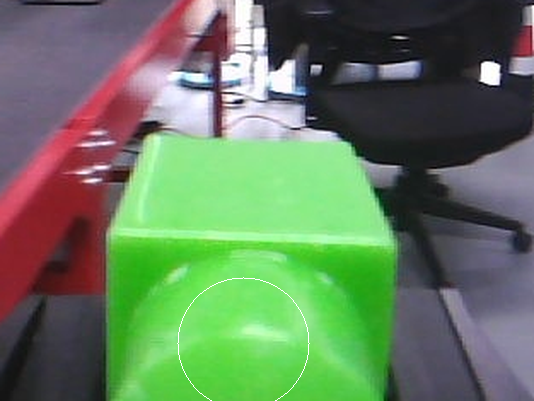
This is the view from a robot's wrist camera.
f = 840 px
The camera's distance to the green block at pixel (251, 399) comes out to 76 mm.
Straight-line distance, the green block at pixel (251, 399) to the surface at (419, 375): 25 mm.
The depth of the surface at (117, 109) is 1170 mm.
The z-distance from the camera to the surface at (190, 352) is 78 mm.
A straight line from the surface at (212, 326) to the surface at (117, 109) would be 1119 mm long.
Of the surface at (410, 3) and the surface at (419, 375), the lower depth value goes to the surface at (419, 375).
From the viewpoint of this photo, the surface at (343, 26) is 2181 mm away.
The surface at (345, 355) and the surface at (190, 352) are 14 mm apart.
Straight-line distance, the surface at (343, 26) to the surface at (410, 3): 192 mm.
